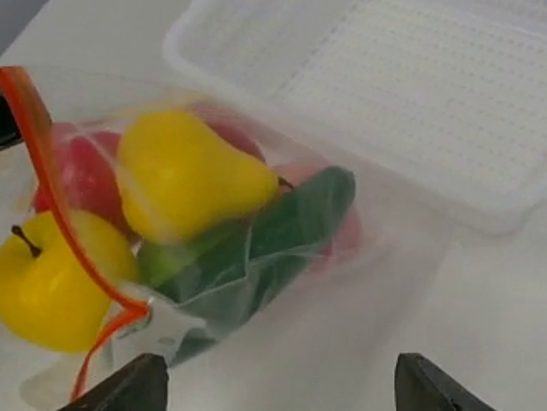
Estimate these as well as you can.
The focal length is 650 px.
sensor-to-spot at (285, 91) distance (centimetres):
62.5
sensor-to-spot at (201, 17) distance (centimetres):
56.9
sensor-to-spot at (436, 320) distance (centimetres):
45.9
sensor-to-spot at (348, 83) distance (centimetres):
60.7
